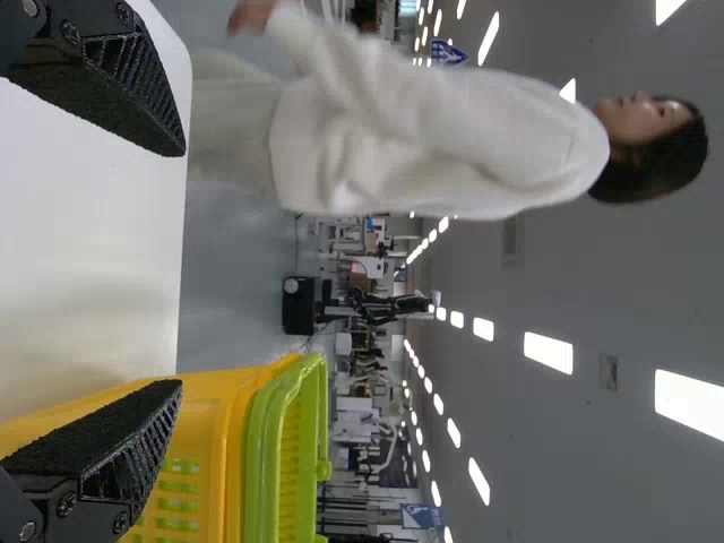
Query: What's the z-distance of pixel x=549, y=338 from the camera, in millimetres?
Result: 4404
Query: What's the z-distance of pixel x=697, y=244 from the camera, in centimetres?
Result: 244.5
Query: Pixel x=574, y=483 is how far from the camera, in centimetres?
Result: 380.4
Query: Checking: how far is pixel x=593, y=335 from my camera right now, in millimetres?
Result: 3570
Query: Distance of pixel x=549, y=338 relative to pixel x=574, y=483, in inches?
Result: 51.4
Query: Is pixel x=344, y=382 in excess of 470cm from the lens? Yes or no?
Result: Yes
